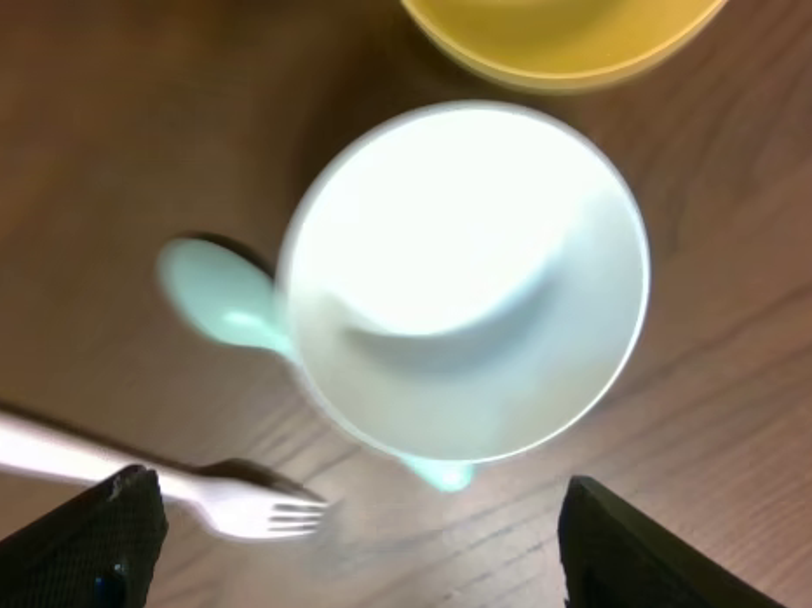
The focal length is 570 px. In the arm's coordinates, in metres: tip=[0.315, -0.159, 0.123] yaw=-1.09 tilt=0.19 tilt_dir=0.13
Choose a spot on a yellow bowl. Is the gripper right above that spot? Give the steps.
Yellow bowl: at (539, 44)
Spot straight below the gripper: (335, 328)
Error right in the image ~ 0.072 m
Error up in the image ~ 0.099 m
Image right, in the arm's axes = (cos(yaw), sin(yaw)) = (cos(-1.09), sin(-1.09)) = (0.462, -0.887)
Image up, in the arm's axes = (-sin(yaw), cos(yaw)) = (0.887, 0.462)
Move = error right * image right + error up * image up = 0.072 * (0.462, -0.887) + 0.099 * (0.887, 0.462) = (0.121, -0.018) m
New position = tip + move = (0.315, -0.159) + (0.121, -0.018) = (0.436, -0.177) m
Length of the move = sqrt(0.121**2 + (-0.018)**2) = 0.122 m
Lined up (within 0.02 m)? 0.122 >= 0.02, so no
